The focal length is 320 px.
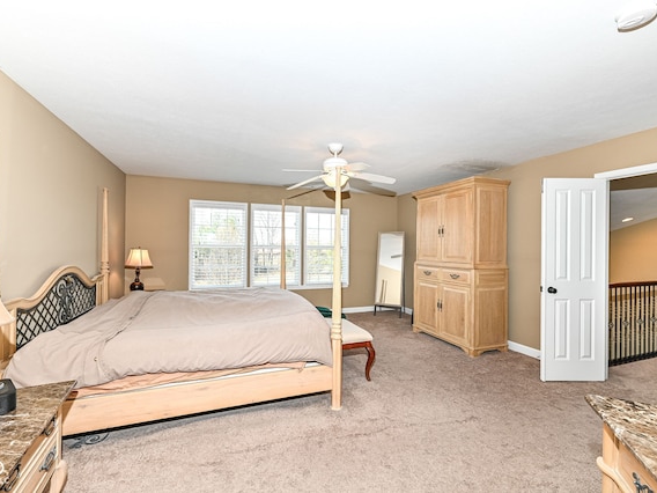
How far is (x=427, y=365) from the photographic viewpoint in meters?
3.77

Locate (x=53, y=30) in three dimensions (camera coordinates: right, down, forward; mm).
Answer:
(-1414, -1110, 1654)

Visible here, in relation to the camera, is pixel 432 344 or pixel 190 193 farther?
pixel 190 193

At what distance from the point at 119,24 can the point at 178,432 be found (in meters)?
2.60

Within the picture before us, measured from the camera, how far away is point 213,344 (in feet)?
8.00

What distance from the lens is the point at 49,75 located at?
211cm

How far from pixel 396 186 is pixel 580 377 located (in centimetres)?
373

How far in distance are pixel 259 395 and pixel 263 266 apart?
11.2 feet

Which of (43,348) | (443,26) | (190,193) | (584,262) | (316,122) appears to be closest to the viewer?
(443,26)

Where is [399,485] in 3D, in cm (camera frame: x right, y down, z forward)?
(41, 138, 187)

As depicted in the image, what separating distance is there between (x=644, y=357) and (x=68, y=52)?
255 inches

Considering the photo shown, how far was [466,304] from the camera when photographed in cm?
419

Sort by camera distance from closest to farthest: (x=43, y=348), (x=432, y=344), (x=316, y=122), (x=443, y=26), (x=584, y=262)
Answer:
1. (x=443, y=26)
2. (x=43, y=348)
3. (x=316, y=122)
4. (x=584, y=262)
5. (x=432, y=344)

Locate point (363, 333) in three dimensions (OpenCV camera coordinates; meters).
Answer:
(0.35, 0.87, 3.23)

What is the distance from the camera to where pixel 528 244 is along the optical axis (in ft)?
13.7

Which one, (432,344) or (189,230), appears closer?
(432,344)

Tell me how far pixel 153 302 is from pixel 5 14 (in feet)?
8.04

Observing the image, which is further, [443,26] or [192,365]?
[192,365]

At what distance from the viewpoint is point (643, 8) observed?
1.45m

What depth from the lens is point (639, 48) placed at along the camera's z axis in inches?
70.6

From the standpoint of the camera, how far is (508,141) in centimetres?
340

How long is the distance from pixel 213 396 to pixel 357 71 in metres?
2.50

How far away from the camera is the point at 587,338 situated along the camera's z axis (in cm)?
345
